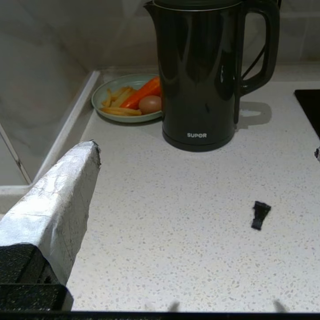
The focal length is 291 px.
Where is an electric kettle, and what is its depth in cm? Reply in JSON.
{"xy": [197, 75], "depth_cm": 44.0}
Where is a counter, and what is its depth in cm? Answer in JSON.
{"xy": [174, 249], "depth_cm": 37.8}
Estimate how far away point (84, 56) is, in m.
0.65
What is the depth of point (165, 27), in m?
0.41
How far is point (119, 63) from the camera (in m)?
0.70
